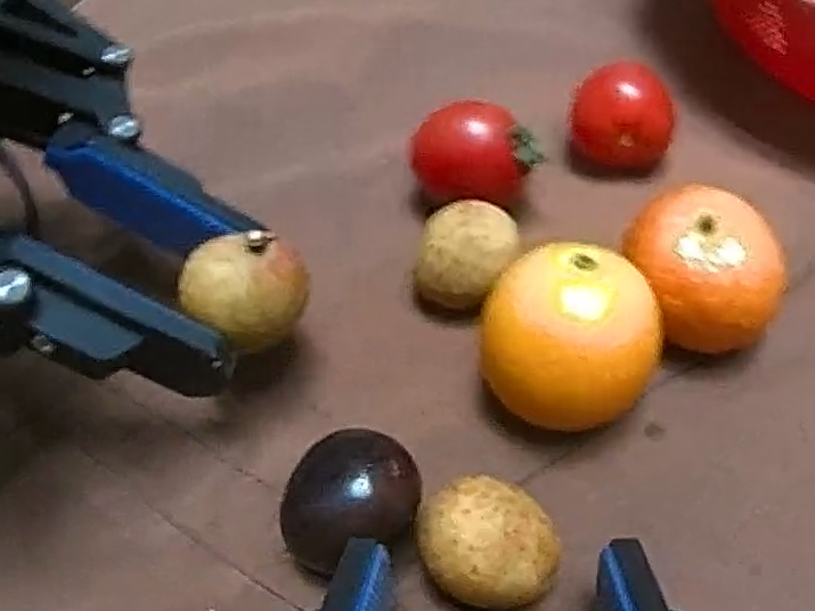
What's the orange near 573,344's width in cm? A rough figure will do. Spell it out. Four centimetres.
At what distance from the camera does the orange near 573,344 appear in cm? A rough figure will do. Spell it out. Thirteen centimetres.
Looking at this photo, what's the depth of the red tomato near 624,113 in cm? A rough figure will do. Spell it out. Eighteen centimetres.
